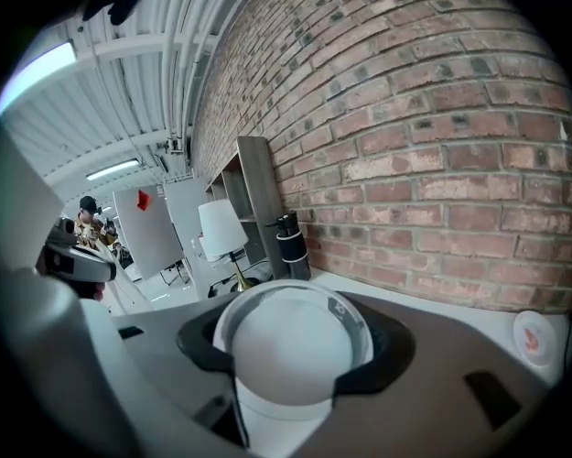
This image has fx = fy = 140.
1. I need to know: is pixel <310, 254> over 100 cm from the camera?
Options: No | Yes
No
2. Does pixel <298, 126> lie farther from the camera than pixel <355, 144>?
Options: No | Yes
Yes
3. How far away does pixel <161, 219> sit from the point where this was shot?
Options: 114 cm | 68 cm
114 cm
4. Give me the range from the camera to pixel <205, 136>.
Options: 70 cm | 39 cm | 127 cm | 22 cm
127 cm
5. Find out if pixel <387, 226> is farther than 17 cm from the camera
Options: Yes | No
Yes
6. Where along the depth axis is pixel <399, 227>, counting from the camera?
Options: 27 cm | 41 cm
27 cm
